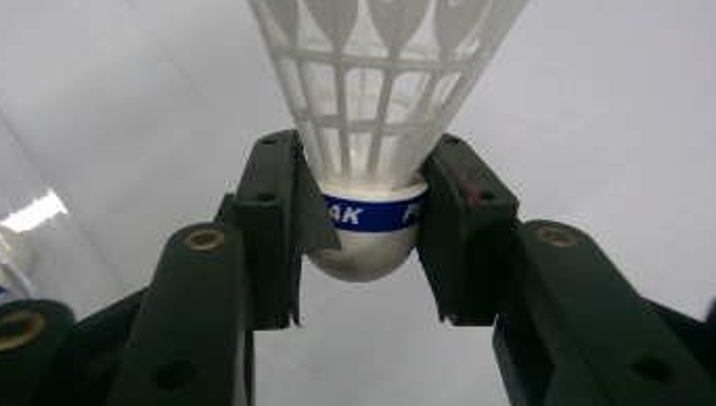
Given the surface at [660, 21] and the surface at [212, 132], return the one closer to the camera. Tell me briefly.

Should be the surface at [212, 132].

